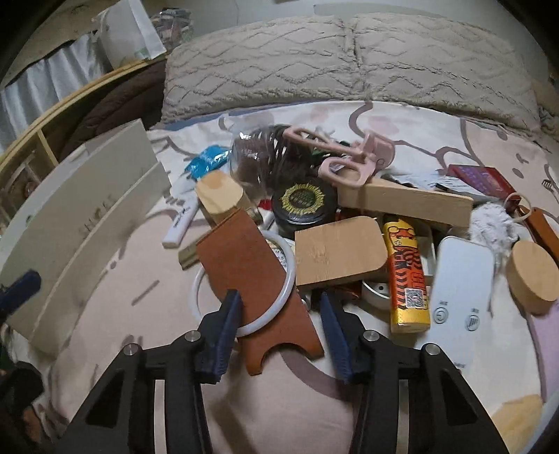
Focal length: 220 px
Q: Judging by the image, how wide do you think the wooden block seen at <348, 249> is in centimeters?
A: 5.3
